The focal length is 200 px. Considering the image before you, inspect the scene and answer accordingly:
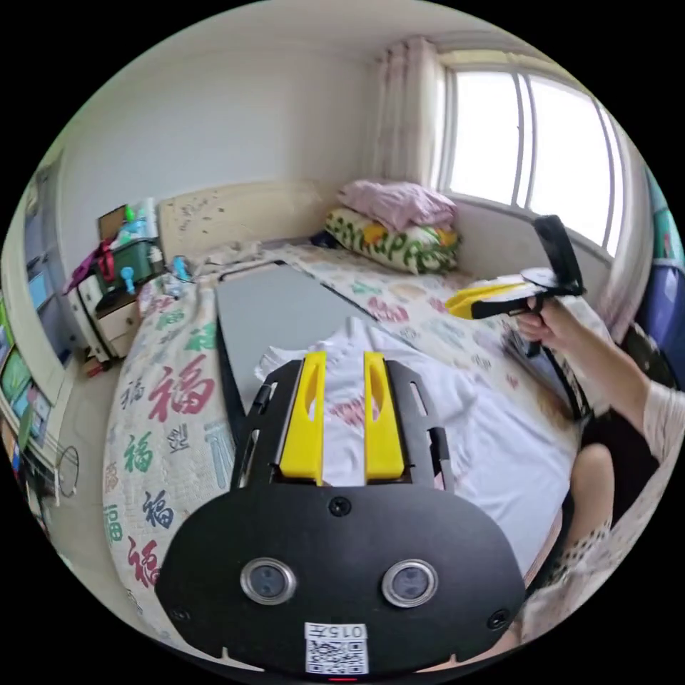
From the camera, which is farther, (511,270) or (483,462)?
(511,270)

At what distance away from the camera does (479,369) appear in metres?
0.695

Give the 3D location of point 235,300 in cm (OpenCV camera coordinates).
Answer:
(-63.6, -28.0, 104.4)

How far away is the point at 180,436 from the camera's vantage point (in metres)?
0.440

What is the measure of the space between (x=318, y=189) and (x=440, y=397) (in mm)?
2867

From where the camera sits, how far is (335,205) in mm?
2227

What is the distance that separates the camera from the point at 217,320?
0.927 meters

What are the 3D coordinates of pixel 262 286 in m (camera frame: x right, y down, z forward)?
(-0.537, -0.406, 1.205)

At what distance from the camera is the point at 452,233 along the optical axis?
5.329ft

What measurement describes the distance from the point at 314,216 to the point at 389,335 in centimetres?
238.5

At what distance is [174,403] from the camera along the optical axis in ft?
1.729

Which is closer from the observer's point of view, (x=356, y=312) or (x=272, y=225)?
(x=356, y=312)

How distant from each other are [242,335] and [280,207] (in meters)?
2.169

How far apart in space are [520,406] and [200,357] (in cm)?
126.8

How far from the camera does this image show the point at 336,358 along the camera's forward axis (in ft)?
2.244

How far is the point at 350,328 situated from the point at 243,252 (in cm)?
168.1

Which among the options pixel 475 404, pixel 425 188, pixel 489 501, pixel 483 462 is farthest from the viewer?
pixel 425 188

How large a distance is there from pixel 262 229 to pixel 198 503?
8.664 feet

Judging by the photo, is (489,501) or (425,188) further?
(425,188)

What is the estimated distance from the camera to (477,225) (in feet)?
4.898

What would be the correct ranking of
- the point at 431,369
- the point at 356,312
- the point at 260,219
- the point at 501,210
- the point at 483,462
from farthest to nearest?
the point at 260,219
the point at 501,210
the point at 356,312
the point at 431,369
the point at 483,462

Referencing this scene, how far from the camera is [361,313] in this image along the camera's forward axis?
37.02 inches

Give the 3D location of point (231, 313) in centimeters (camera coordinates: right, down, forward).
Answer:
(-58.7, -18.4, 93.6)
